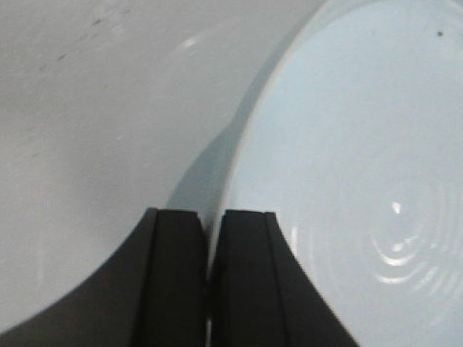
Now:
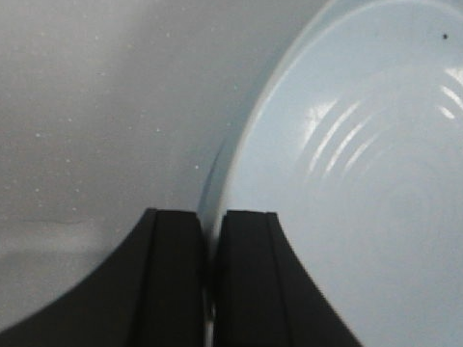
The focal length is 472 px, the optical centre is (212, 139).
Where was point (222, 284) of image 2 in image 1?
on the gripper
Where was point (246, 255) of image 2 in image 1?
on the gripper
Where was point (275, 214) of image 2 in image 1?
moved
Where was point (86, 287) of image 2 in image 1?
on the gripper
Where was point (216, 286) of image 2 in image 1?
on the gripper
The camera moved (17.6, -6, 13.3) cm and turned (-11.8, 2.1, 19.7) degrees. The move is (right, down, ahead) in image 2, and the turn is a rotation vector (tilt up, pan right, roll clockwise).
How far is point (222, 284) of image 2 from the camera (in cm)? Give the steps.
Same point in image 1: it moves with the camera, so can't triangulate
Depth ≈ 9.0 cm
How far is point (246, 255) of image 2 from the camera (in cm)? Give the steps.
Same point in image 1: it moves with the camera, so can't triangulate
Depth ≈ 9.7 cm
